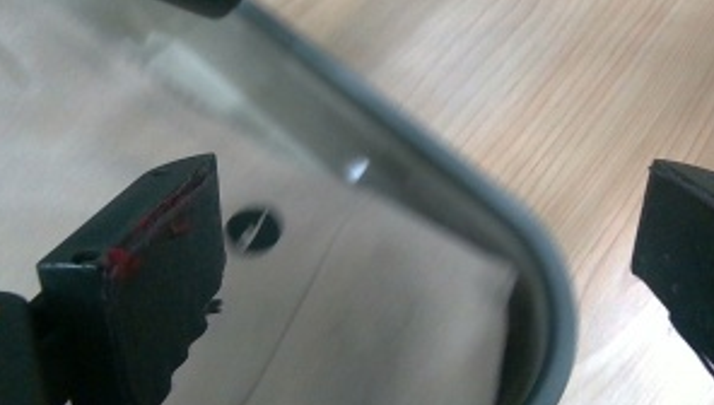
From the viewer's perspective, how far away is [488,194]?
13.7 centimetres

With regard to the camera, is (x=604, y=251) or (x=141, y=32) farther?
(x=141, y=32)

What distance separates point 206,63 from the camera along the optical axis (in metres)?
0.26

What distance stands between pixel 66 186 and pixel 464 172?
10.0cm

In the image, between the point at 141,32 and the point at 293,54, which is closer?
the point at 293,54

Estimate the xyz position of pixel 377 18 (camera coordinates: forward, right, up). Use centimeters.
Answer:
(26.6, 1.1, 9.6)

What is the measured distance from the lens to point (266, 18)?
0.17 m

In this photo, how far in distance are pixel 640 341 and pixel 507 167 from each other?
86mm

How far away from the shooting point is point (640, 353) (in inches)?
7.79

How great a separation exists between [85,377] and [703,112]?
0.26 meters

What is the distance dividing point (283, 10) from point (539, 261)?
206 mm

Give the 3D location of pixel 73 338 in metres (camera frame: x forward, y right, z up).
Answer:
(0.063, -0.033, -0.016)

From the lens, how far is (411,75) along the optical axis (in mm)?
252

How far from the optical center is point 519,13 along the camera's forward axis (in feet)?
0.84

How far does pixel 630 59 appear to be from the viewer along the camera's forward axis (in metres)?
0.24

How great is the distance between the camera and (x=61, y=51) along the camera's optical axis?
0.467 feet

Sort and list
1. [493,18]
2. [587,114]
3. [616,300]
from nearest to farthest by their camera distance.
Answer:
[616,300] < [587,114] < [493,18]

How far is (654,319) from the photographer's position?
201 mm

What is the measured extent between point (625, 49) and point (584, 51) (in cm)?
2.0

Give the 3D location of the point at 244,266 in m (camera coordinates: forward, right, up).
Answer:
(0.118, -0.025, -0.014)

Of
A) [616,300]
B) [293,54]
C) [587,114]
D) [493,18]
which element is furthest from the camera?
[493,18]

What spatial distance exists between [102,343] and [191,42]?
0.22 meters

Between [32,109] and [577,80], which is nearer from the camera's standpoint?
[32,109]
